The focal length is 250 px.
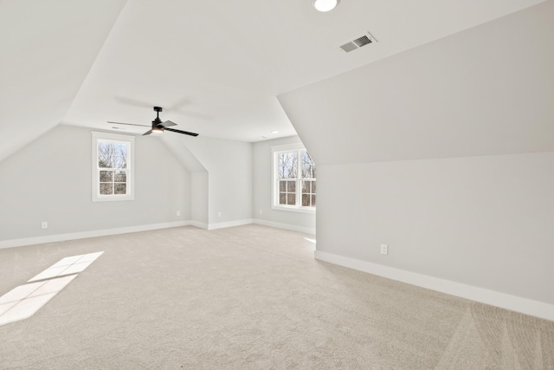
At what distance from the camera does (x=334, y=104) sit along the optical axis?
3.13m

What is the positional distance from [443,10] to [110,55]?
280 cm

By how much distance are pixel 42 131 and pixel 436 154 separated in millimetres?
6360

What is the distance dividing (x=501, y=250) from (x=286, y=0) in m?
3.09

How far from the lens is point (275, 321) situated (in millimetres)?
2311

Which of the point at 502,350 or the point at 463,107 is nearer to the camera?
the point at 502,350

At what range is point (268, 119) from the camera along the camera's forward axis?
4727mm

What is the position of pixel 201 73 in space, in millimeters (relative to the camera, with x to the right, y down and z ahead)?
(-831, -1225, 2785)

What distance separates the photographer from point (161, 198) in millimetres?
6738

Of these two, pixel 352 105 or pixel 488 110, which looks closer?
pixel 488 110

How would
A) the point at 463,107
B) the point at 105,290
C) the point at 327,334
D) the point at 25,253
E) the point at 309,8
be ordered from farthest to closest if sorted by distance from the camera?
the point at 25,253 → the point at 105,290 → the point at 463,107 → the point at 327,334 → the point at 309,8

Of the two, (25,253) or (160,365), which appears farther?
(25,253)

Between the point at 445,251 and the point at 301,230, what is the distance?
362 centimetres

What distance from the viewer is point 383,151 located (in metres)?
3.30

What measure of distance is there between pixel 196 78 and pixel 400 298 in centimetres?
334

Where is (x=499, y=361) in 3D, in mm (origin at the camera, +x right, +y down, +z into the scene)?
(1567, 1246, 1792)

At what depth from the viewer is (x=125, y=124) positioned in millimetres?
4711

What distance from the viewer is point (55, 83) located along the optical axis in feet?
8.62

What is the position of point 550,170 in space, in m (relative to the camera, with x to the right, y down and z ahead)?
(2.55, -0.14, 2.36)

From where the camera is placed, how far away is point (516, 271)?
8.32 feet

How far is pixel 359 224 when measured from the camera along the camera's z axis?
366 cm

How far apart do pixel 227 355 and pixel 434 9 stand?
283 centimetres

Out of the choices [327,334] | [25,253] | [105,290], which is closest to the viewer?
[327,334]
